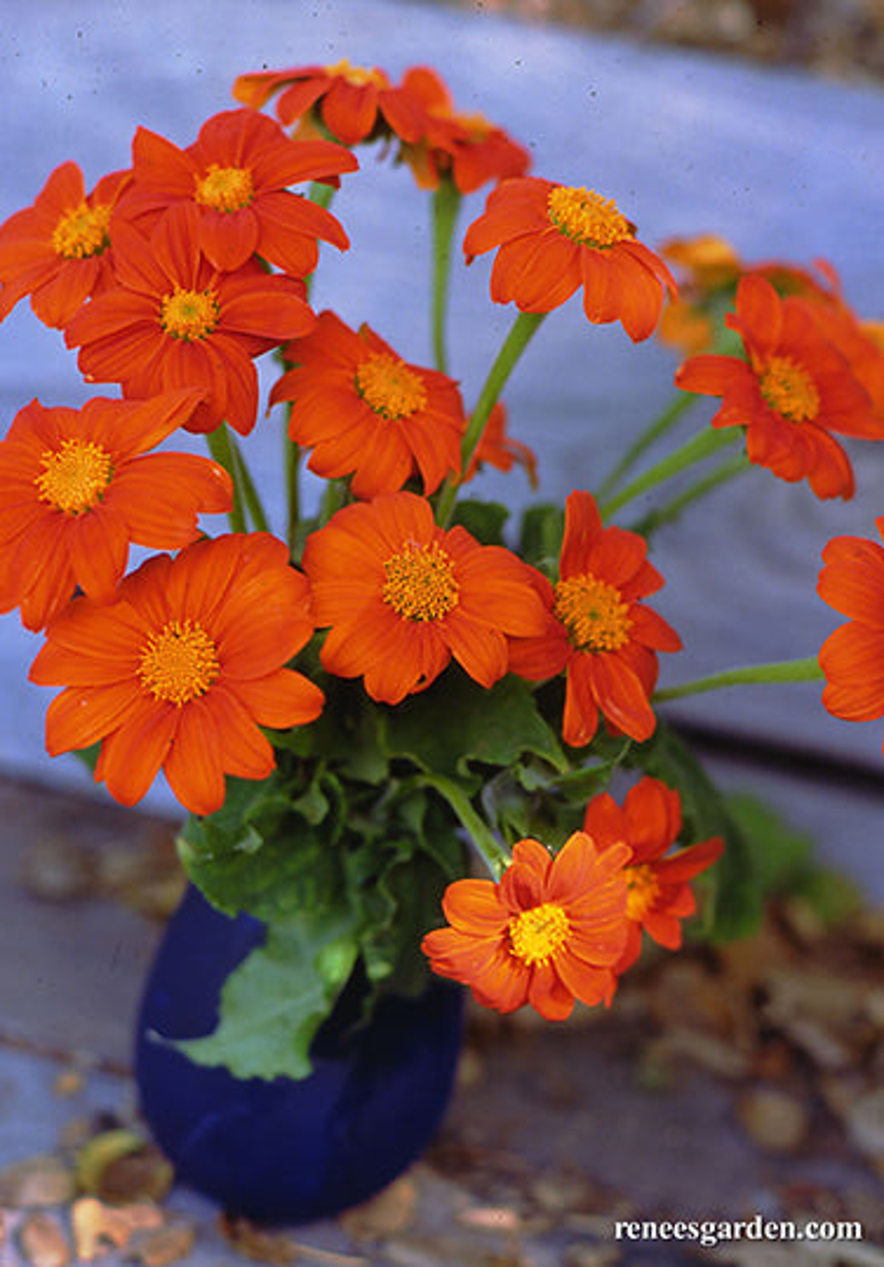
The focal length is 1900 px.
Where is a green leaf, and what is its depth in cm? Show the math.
Position in the image: (280, 997)
Endpoints: (226, 1068), (346, 910)
Apparent span = sqrt((346 - 226)^2 + (1068 - 910)^2) = 198 px
Real span ≈ 5.9 cm
Distance from the camera = focal length * real span / apparent span = 1900 * 5.9 / 198 = 56.6 cm
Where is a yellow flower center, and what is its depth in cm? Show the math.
Position in the image: (179, 664)
Endpoints: (158, 699), (201, 626)
Apparent span = sqrt((201 - 158)^2 + (699 - 626)^2) = 85 px
Real span ≈ 2.1 cm
Distance from the camera = focal length * real span / apparent span = 1900 * 2.1 / 85 = 46.9 cm
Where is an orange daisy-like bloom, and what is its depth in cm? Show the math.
Position in the image: (184, 671)
Endpoints: (52, 755), (304, 579)
Apparent span = sqrt((304 - 52)^2 + (755 - 579)^2) = 307 px
Real span ≈ 7.5 cm
Distance from the camera = focal length * real span / apparent span = 1900 * 7.5 / 307 = 46.4 cm
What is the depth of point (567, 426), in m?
0.853
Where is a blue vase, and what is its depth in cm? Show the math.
Position in the image: (280, 1113)
Endpoints: (137, 1028), (431, 1136)
Apparent span = sqrt((431 - 137)^2 + (1136 - 1028)^2) = 313 px
Real span ≈ 10.2 cm
Distance from the camera = focal length * real span / apparent span = 1900 * 10.2 / 313 = 61.9 cm
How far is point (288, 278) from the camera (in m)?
0.486
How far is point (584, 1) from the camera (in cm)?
81.7
